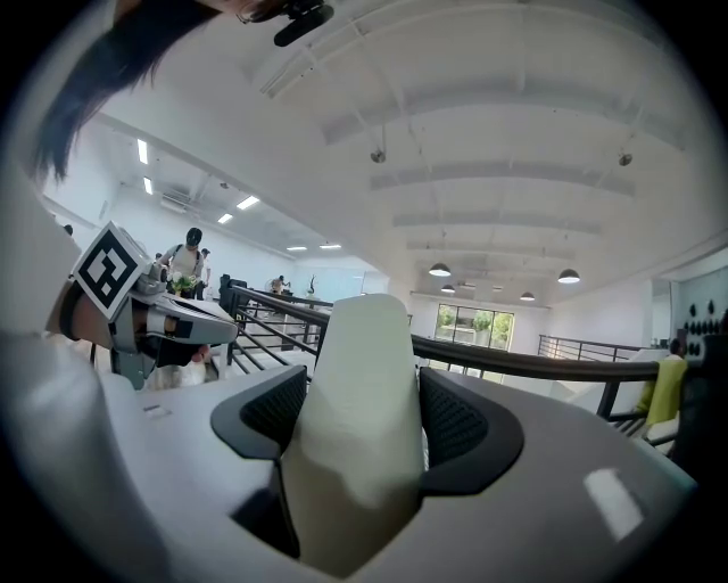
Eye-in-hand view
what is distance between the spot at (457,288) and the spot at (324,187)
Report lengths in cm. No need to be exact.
~561 centimetres.
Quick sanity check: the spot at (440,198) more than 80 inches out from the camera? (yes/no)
Yes.
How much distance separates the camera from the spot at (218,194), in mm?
~3871 millimetres.
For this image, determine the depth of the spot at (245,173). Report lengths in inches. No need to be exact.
~59 inches.
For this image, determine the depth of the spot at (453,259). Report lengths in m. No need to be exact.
~5.60 metres.
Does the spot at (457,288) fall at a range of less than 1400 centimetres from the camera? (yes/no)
Yes.
